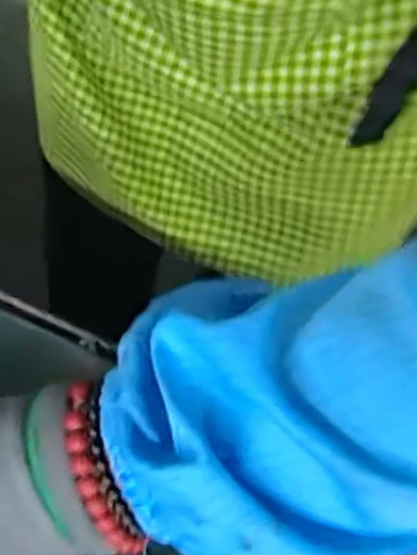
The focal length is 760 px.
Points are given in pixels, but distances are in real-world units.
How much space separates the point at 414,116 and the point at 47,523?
0.364m

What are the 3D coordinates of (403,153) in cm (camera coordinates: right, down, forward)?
(13.0, -8.3, 54.1)

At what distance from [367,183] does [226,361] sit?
33.6 centimetres

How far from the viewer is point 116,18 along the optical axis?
0.505 metres

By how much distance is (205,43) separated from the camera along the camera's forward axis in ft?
1.475

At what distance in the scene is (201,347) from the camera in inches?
10.16

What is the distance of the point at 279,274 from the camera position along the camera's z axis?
63.0 centimetres

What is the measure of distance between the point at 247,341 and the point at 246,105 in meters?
0.288

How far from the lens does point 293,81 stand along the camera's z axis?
48.3cm

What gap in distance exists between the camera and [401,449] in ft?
0.744

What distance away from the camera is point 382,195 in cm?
56.5

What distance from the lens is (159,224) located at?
635 millimetres

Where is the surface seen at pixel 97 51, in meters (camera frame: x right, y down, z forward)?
(-0.085, -0.171, 0.573)

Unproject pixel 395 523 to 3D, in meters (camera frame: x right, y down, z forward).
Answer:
(0.057, 0.077, 0.246)

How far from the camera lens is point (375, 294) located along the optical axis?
25.2cm
